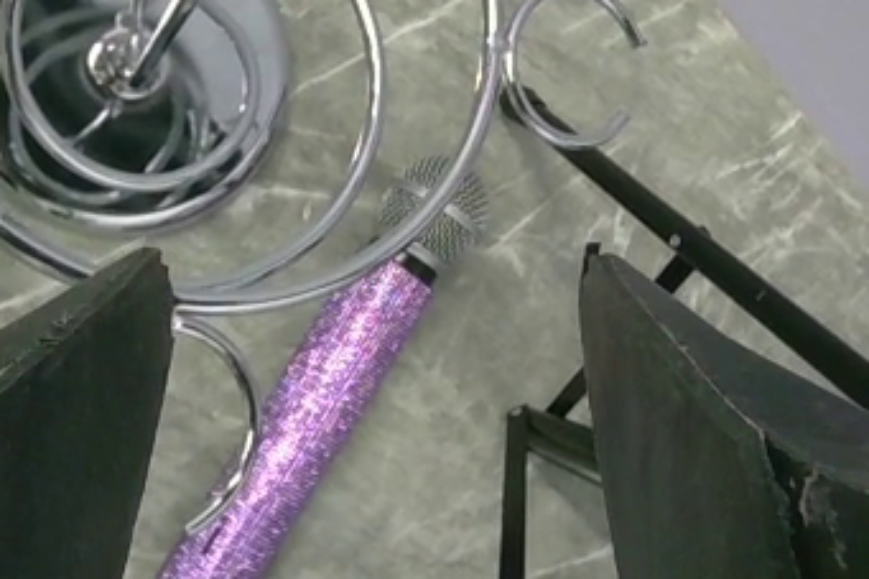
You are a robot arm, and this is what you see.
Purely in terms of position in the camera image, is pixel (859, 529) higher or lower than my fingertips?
Pixel (859, 529) is lower in the camera image.
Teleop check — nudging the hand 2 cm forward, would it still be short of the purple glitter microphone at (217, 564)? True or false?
true
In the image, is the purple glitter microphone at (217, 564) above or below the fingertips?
In the image, the purple glitter microphone at (217, 564) is below the fingertips.
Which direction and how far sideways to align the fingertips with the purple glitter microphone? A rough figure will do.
About 8 cm left, I think.
